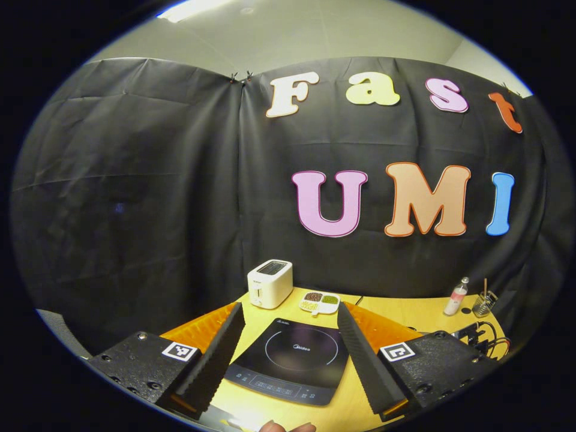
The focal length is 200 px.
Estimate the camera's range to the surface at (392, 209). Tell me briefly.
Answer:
About 646 millimeters from the camera.
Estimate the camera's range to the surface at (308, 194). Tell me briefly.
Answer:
About 798 millimeters from the camera.
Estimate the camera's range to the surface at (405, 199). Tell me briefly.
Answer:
About 615 millimeters from the camera.
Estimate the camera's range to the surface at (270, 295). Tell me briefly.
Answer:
About 639 millimeters from the camera.
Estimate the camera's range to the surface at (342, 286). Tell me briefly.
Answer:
About 790 millimeters from the camera.
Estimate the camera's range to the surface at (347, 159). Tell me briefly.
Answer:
About 696 millimeters from the camera.
